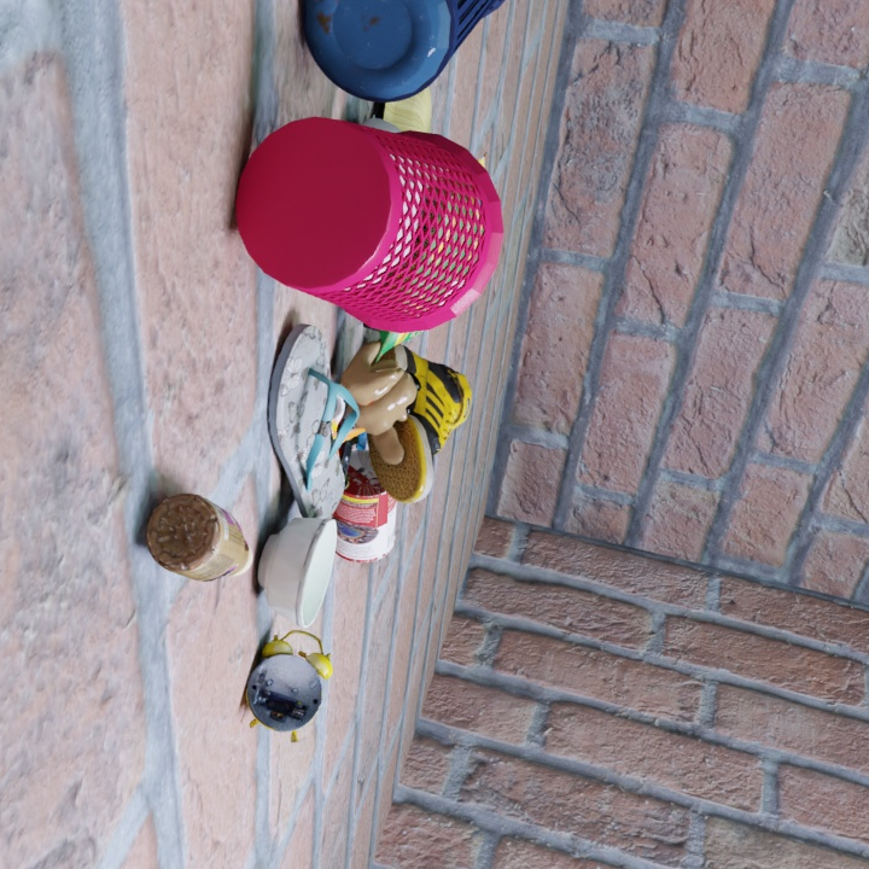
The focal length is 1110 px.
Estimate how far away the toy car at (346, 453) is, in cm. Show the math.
Edges: (355, 426), (343, 491)
Physical span across the line of sight ≈ 7.8 cm
Span in pixels = √((355 − 343)² + (491 − 426)²) = 66 px
Distance = focal length × physical span ÷ span in pixels = 1110 × 7.8 ÷ 66 = 131.2 cm
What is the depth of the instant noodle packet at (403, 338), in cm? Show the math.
Edges: (487, 161), (371, 361)
Physical span across the line of sight ≈ 26.4 cm
Span in pixels = √((487 − 371)² + (361 − 161)²) = 231 px
Distance = focal length × physical span ÷ span in pixels = 1110 × 26.4 ÷ 231 = 126.9 cm
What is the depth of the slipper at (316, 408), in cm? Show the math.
Edges: (311, 325), (311, 517)
Physical span across the line of sight ≈ 19.4 cm
Span in pixels = 517 − 325 = 192 px
Distance = focal length × physical span ÷ span in pixels = 1110 × 19.4 ÷ 192 = 112.2 cm
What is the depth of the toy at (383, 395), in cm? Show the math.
Edges: (403, 348), (381, 459)
Physical span across the line of sight ≈ 13.0 cm
Span in pixels = √((403 − 381)² + (459 − 348)²) = 113 px
Distance = focal length × physical span ÷ span in pixels = 1110 × 13.0 ÷ 113 = 127.7 cm
